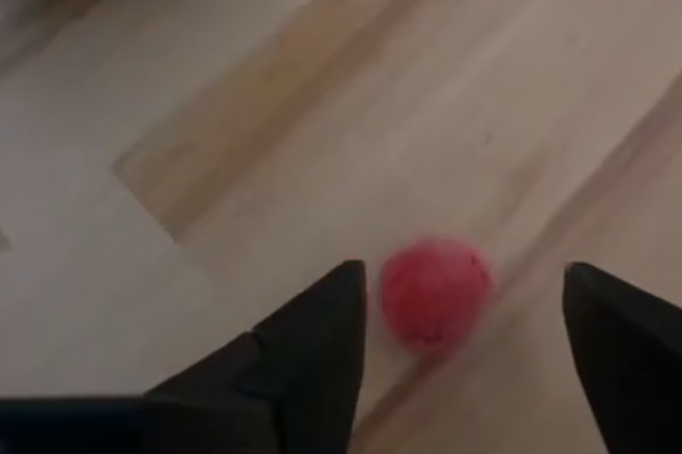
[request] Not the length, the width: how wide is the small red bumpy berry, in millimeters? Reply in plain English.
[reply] The small red bumpy berry is roughly 26mm across.
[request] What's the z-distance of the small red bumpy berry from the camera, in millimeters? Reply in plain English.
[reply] In camera coordinates, the small red bumpy berry has a depth of 128mm.
